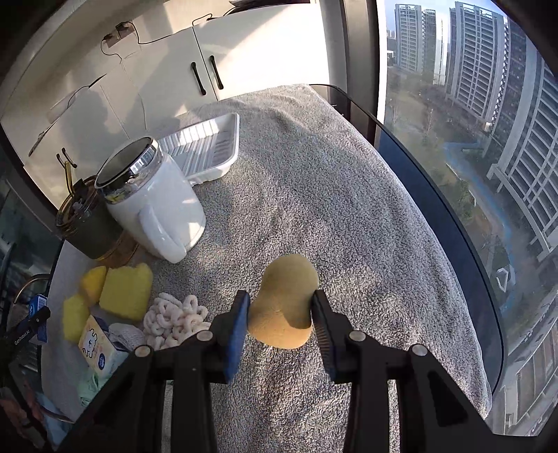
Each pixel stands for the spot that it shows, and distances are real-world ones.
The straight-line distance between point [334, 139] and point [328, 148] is 2.6 cm.
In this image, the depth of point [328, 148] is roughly 28.7 cm.
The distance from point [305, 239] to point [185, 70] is 67.9 cm.
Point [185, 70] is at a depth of 46.5 cm.
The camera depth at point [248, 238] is 22.0 cm.
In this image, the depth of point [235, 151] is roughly 26.2 cm.
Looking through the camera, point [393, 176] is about 23.7 cm away.
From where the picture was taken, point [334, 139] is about 29.5 cm away.
